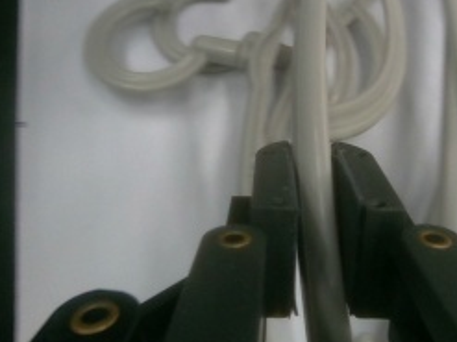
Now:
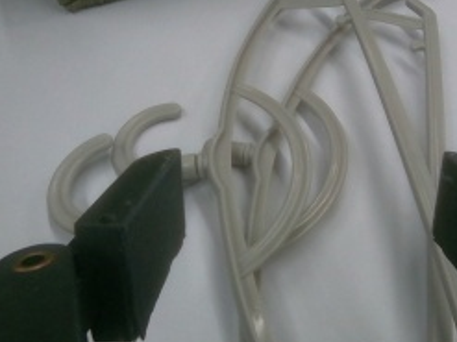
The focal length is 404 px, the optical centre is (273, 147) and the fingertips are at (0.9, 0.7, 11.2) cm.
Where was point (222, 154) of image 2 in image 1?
[267, 51]
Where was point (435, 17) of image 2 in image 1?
out of view
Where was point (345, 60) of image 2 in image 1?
out of view
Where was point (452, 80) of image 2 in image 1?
out of view
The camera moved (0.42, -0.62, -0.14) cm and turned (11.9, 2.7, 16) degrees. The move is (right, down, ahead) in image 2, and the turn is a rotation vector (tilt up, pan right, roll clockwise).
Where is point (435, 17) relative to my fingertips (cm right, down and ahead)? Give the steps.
Match in image 1: out of view, so can't triangulate
Estimated depth ≈ 30.6 cm
Right of the camera ≈ 12.4 cm
Down from the camera ≈ -10.0 cm
From the fingertips = (right, down, depth) - fingertips = (12.4, -10.0, 30.6) - (0.9, 0.7, 11.2) = (11.5, -10.7, 19.4) cm
Between the fingers? no
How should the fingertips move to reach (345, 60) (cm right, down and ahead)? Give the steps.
Match in image 1: out of view, so can't triangulate
Estimated depth ≈ 29.7 cm
Right of the camera = (x - centre x) × depth / focal length = (345 - 273) × 29.7 / 404 = 5.3 cm
Down from the camera = (y - centre y) × depth / focal length = (60 - 147) × 29.7 / 404 = -6.4 cm
From the fingertips = (right, down, depth) - fingertips = (5.3, -6.4, 29.7) - (0.9, 0.7, 11.2) = (4.4, -7.1, 18.5) cm
Between the fingers? no
